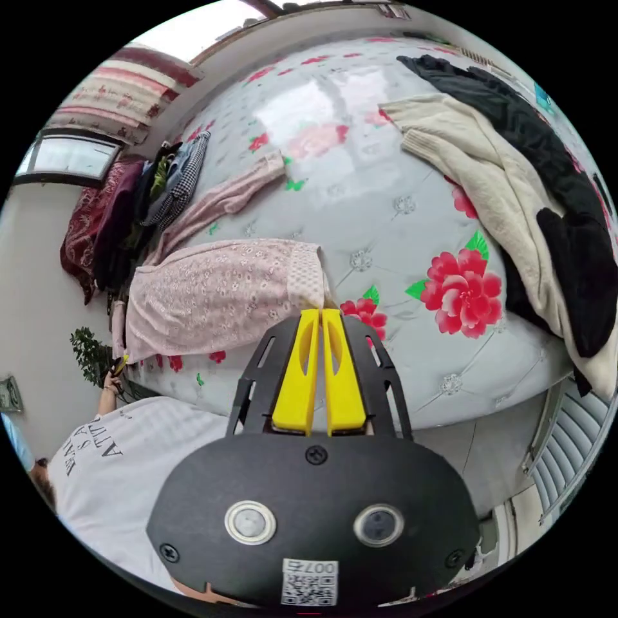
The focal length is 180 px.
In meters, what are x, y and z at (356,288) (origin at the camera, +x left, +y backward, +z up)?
(-0.061, -0.227, 0.035)

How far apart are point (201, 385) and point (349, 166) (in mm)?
529

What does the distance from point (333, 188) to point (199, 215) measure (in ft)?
1.062

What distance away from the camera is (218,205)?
0.312 meters

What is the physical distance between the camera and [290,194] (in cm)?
26.7

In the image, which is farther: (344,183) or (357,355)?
(344,183)

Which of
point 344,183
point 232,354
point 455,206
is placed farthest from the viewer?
point 232,354

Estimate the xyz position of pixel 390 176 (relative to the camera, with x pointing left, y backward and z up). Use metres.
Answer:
(-0.117, -0.203, 0.202)

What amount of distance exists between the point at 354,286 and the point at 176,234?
52.9 cm

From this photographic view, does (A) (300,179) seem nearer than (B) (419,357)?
No

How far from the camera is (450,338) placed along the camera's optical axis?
0.179 m

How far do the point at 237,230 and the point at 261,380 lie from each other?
332 millimetres

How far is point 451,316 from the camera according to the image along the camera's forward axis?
0.590 ft

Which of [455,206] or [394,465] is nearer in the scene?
[394,465]

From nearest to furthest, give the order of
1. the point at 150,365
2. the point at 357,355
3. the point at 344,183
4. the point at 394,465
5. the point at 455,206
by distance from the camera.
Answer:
the point at 394,465
the point at 357,355
the point at 455,206
the point at 344,183
the point at 150,365

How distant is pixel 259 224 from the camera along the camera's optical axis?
291mm

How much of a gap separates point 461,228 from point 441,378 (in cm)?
19.4

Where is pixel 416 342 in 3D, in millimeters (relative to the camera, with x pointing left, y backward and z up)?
(-131, -197, -33)

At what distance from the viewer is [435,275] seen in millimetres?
187

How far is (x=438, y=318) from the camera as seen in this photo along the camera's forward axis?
18.7 centimetres

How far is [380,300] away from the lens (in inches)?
8.50

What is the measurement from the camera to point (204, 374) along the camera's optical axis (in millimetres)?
353
